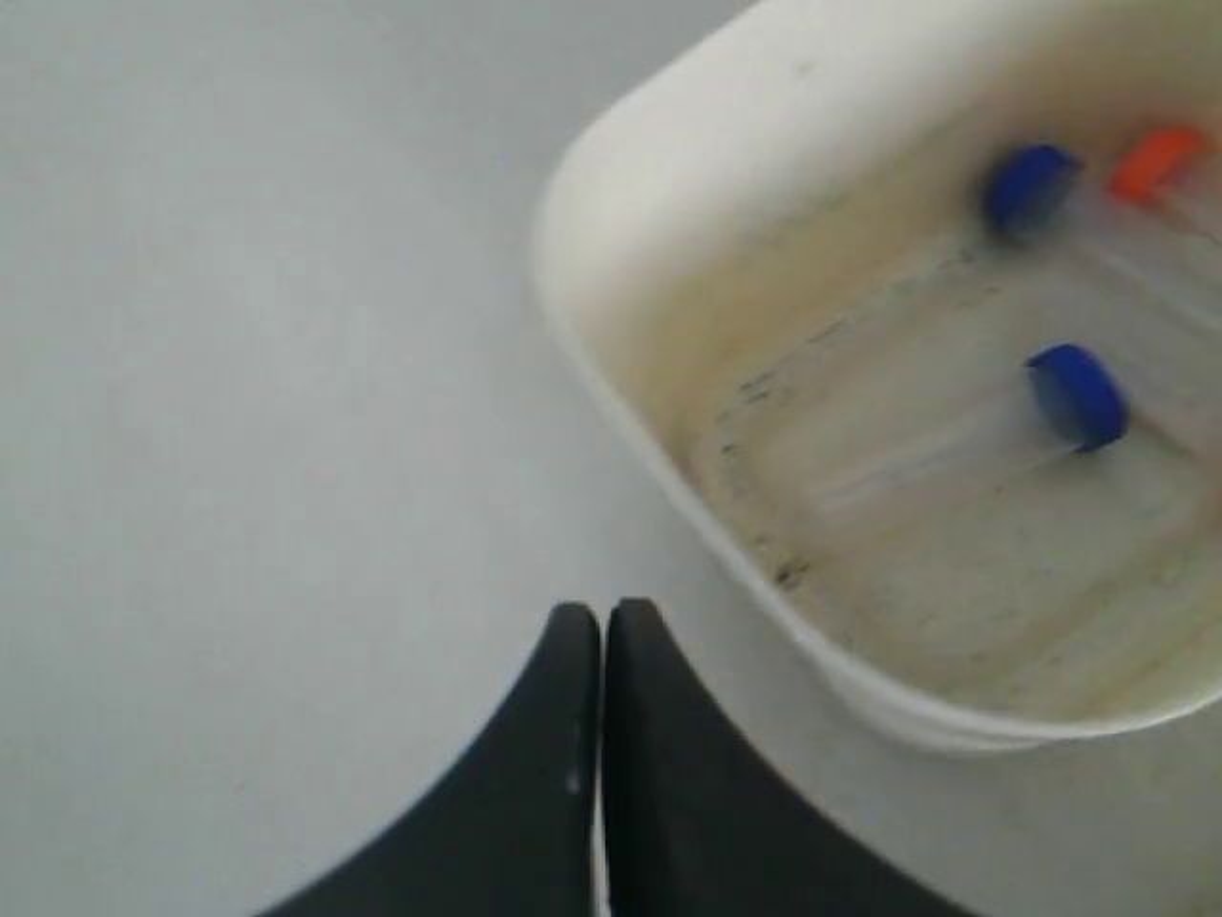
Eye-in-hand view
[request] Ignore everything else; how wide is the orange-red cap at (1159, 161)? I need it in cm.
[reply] 1.8 cm
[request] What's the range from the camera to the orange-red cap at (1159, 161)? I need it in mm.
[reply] 342 mm
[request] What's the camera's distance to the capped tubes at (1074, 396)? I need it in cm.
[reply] 31.1 cm
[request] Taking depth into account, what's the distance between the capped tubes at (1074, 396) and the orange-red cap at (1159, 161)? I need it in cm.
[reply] 10.2 cm
